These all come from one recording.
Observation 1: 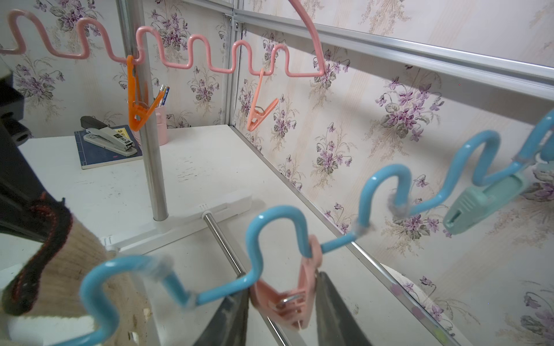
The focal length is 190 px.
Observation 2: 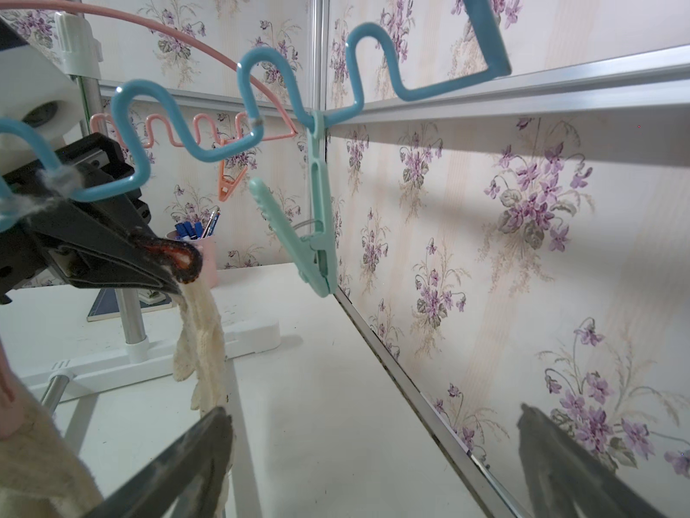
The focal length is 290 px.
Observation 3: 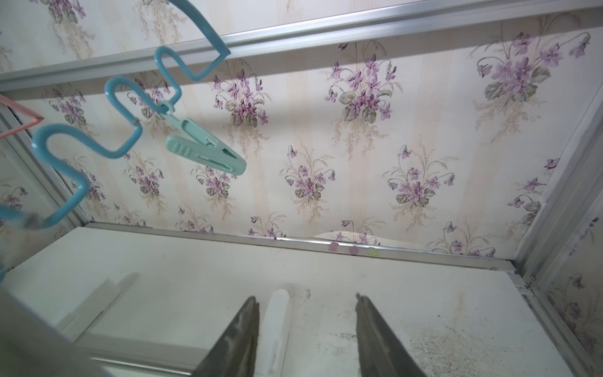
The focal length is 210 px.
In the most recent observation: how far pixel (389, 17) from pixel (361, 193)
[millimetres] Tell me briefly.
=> Estimated: 297 millimetres.
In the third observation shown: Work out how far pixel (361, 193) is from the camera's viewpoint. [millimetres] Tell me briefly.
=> Looks like 478 millimetres.
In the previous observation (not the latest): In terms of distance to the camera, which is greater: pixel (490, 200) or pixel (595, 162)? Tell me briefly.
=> Pixel (490, 200) is farther.
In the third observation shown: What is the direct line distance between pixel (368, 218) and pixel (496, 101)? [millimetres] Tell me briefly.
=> Best guess: 300 millimetres.
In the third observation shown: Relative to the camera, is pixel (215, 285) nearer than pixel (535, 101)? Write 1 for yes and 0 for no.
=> 0
